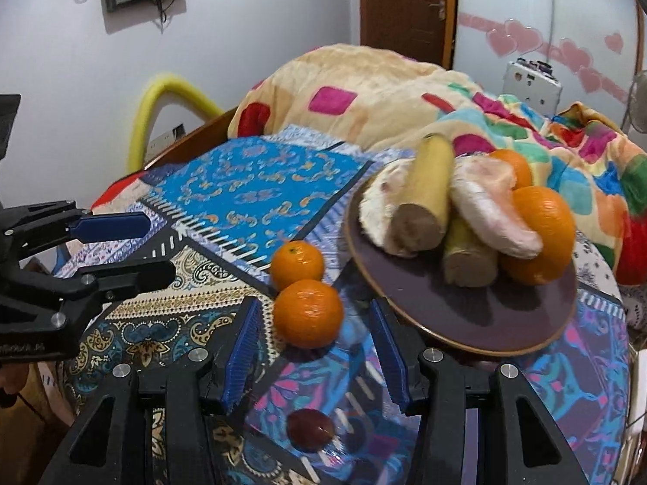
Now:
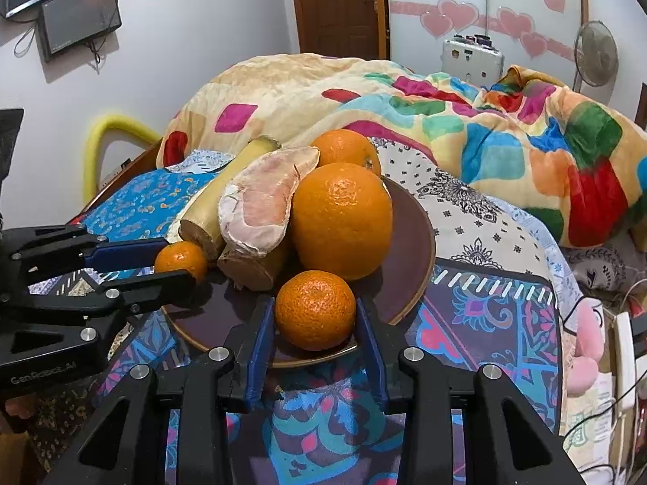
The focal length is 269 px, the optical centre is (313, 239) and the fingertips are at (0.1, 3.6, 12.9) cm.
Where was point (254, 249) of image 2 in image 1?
[531, 250]
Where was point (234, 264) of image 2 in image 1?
[473, 260]
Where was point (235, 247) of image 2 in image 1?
[507, 245]
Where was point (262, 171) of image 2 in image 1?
[484, 176]
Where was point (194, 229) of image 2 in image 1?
[423, 216]
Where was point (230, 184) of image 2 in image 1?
[464, 180]
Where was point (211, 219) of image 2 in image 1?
[440, 210]
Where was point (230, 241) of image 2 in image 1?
[499, 239]
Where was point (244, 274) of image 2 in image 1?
[472, 270]
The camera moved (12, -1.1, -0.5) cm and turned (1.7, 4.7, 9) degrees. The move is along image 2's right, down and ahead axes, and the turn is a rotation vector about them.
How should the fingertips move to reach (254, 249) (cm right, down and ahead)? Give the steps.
Match in image 1: (531, 250)
Lens distortion: too large to triangulate
Depth by eye ≈ 11.0 cm
Right of the camera = (x - centre x) * depth / focal length = (254 - 313) * 11.0 / 269 = -2.4 cm
Down from the camera = (y - centre y) * depth / focal length = (249 - 239) * 11.0 / 269 = 0.4 cm
From the fingertips = (right, down, depth) - fingertips = (-2.4, 0.4, 11.0) - (0.1, 3.6, 12.9) = (-2.5, -3.2, -1.9) cm
Would closing now pinch that exact spot? no
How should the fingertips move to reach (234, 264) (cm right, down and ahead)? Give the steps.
Match in image 1: (473, 260)
Lens distortion: too large to triangulate
Depth by eye ≈ 13.9 cm
Right of the camera ≈ -4.2 cm
Down from the camera ≈ 1.4 cm
From the fingertips = (right, down, depth) - fingertips = (-4.2, 1.4, 13.9) - (0.1, 3.6, 12.9) = (-4.3, -2.2, 1.0) cm
Would closing now pinch that exact spot? no
